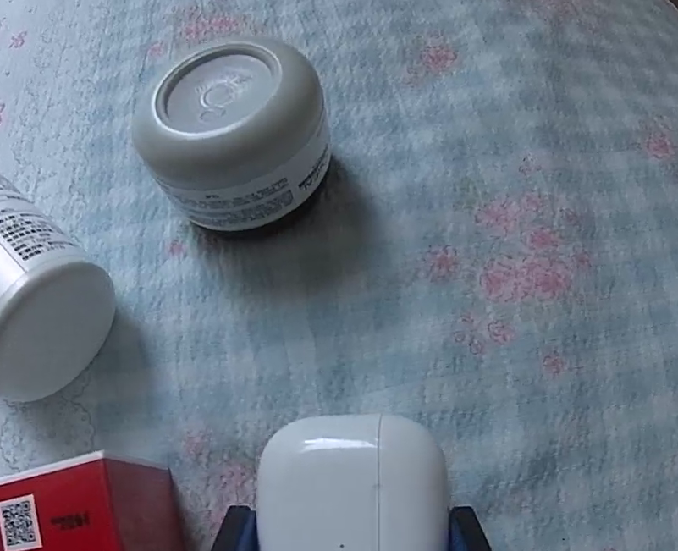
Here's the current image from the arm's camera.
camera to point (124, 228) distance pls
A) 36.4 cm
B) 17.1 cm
B

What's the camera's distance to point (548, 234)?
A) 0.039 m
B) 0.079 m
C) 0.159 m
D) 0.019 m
C

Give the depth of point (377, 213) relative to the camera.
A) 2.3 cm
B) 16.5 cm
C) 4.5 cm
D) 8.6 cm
B

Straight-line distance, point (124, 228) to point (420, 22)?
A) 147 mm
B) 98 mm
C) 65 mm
A

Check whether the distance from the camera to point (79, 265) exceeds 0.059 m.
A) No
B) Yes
B

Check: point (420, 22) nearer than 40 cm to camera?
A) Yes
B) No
A

